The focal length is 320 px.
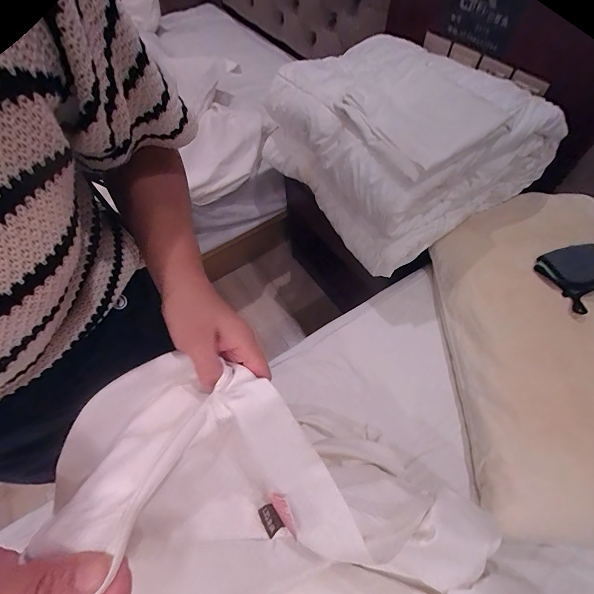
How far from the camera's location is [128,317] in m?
0.337

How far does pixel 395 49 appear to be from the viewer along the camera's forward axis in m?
0.669

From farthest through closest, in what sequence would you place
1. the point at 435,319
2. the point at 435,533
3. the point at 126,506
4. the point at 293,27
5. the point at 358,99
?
1. the point at 293,27
2. the point at 435,319
3. the point at 358,99
4. the point at 435,533
5. the point at 126,506

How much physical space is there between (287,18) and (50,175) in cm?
142.1

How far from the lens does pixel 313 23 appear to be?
1.115 meters

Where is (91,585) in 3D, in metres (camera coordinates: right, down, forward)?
(-0.097, 0.137, 0.151)

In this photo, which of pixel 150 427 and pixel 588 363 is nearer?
pixel 150 427

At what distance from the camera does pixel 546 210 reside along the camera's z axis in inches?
27.25

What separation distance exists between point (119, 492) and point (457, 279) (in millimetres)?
683

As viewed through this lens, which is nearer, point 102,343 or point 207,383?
point 207,383

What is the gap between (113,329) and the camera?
0.326 meters

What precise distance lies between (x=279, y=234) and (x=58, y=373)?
1.059m

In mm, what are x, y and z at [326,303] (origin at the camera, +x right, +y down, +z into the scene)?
(119, 25, 1302)

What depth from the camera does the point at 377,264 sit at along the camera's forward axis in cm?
70.9

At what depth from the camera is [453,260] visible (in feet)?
2.283

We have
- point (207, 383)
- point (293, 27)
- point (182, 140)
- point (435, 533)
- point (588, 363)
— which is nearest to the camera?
point (207, 383)

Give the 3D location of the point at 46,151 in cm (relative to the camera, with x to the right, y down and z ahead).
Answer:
(-13.1, -7.6, 16.8)

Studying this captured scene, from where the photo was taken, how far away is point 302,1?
1.098 metres

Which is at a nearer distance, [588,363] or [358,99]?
[588,363]

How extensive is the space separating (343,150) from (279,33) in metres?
0.998

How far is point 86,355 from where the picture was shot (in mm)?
319

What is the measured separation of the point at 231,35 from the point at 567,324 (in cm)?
164.3

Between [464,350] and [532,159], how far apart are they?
0.416 meters
